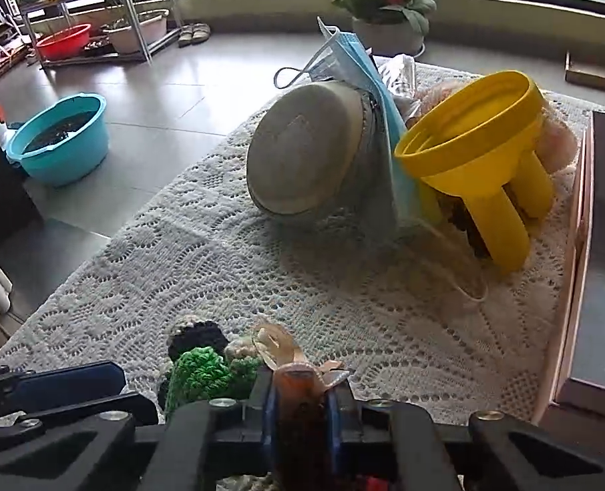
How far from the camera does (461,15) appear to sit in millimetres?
1643

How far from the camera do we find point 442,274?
27.1 centimetres

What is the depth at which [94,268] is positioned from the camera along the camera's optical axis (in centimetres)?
33.0

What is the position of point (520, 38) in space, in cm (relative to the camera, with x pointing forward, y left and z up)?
(158.1, -79.4, 76.3)

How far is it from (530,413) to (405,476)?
0.561ft

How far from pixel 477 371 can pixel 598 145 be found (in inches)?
6.52

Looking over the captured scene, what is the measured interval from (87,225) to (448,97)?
121.6cm

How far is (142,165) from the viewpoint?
1458 millimetres

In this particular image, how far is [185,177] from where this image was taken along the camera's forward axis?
0.384 meters

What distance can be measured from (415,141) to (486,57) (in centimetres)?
155.0

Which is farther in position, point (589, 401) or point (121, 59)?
point (121, 59)

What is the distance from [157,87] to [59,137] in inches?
20.25

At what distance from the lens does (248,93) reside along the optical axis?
65.45 inches

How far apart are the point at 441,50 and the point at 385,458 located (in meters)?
1.811

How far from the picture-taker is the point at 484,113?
0.280 m

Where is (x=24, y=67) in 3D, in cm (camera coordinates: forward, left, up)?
(269.7, 178.5, 116.3)

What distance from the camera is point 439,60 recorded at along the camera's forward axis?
1.608m

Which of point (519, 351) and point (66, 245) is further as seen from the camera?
point (66, 245)

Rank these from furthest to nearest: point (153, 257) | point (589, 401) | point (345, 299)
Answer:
point (153, 257)
point (345, 299)
point (589, 401)

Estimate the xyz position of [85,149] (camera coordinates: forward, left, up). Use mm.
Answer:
(1425, 673, 303)

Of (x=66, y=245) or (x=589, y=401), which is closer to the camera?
(x=589, y=401)

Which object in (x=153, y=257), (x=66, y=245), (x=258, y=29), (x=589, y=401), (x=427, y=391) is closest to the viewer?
(x=589, y=401)

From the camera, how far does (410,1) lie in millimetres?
1479
